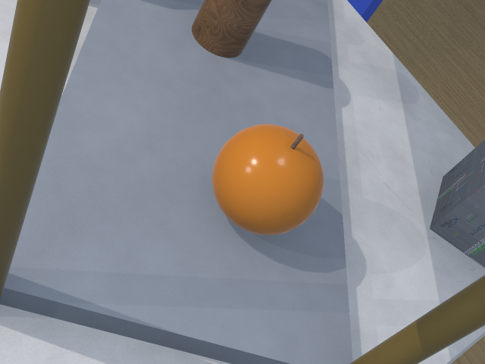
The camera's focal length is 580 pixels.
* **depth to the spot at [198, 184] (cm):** 34.4
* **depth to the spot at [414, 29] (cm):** 291.6
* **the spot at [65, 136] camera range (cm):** 32.2
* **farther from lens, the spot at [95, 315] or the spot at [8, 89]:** spot at [95, 315]
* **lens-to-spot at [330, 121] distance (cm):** 44.0
